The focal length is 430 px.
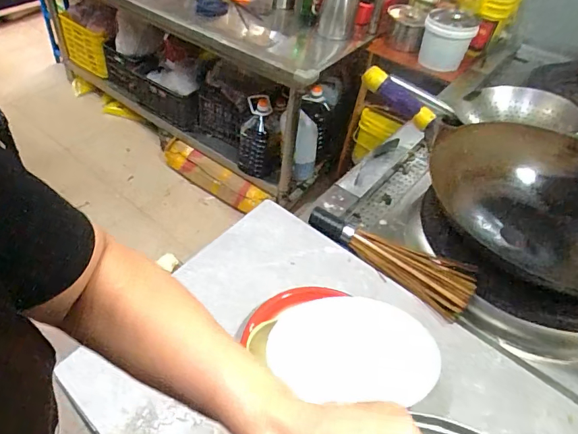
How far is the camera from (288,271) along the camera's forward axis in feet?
2.571

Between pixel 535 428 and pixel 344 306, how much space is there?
28.9 cm

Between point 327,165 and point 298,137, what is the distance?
268mm

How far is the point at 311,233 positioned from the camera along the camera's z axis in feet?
2.734

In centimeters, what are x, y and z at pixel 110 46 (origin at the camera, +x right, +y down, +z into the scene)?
(-84.5, -81.0, 190.7)

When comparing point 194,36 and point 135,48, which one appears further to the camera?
point 135,48

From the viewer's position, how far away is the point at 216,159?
1.880 meters

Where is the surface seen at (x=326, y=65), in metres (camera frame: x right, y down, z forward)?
(0.118, -0.491, 1.374)

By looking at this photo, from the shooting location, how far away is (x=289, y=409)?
28.9 centimetres

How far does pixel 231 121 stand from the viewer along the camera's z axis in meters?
1.793

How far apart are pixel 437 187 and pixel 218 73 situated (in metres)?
1.083

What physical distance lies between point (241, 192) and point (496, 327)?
47.80 inches

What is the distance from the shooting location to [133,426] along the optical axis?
22.98 inches

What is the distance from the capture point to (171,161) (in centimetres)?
195.2

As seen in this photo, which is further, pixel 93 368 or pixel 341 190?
pixel 341 190

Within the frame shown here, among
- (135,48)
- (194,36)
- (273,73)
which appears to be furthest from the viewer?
(135,48)

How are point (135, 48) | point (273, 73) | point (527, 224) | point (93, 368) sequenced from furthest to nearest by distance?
point (135, 48) → point (273, 73) → point (527, 224) → point (93, 368)

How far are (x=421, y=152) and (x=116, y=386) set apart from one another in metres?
0.862

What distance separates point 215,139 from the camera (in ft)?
6.223

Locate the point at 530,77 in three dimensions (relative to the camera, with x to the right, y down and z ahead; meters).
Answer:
(0.746, -0.436, 1.390)

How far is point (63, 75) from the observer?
236.7 cm

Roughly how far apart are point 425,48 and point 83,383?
49.34 inches

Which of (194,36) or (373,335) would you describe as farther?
(194,36)
